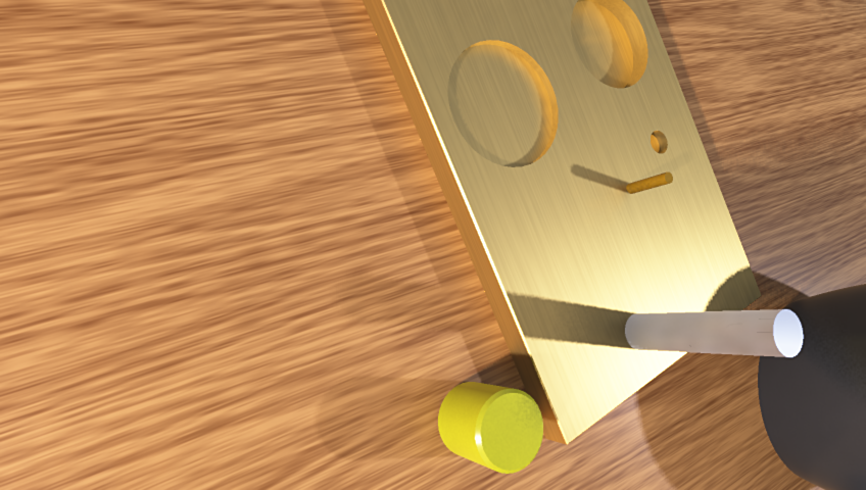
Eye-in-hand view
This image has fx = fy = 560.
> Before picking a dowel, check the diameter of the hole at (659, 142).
1.1 centimetres
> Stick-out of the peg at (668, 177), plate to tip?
2.0 centimetres
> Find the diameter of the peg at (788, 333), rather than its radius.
1.5 centimetres
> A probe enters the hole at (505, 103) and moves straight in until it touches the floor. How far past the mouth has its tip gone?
0.4 centimetres
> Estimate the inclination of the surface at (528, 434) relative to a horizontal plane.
0 degrees
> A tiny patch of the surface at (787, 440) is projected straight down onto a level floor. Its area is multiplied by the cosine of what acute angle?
78 degrees
